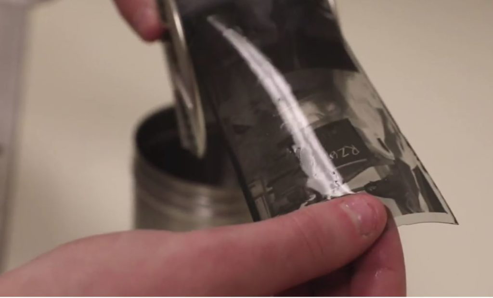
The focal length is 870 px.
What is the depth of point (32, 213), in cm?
40.5
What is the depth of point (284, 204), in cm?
27.0
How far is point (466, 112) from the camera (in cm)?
44.4
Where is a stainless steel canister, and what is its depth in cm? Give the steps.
Location: (183, 180)
Edges: (136, 131), (226, 224)
Apparent span = sqrt((226 - 136)**2 + (224 - 131)**2) = 129 px
True span ~ 5.4 cm
Distance from the camera = focal length * true span / apparent span = 870 * 5.4 / 129 = 36.4 cm
